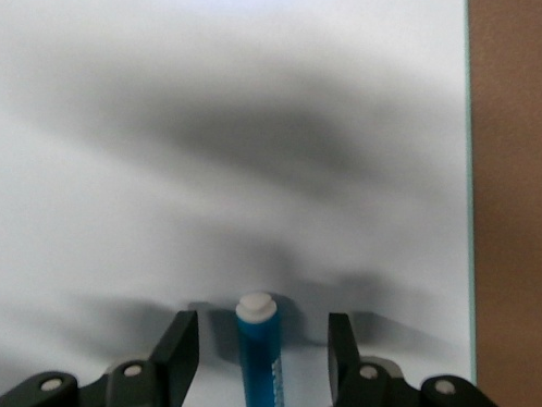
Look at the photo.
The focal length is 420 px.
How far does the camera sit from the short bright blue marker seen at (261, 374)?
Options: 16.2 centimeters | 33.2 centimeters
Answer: 16.2 centimeters
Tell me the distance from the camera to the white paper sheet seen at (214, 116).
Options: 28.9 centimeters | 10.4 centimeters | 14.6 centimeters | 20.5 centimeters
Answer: 14.6 centimeters
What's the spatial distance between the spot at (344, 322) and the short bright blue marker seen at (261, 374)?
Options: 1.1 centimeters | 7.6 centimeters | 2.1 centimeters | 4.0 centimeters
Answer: 4.0 centimeters
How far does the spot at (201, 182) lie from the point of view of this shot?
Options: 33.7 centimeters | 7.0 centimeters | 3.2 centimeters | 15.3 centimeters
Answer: 15.3 centimeters
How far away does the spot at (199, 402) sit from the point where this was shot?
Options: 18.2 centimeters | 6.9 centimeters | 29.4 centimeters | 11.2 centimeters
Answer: 18.2 centimeters
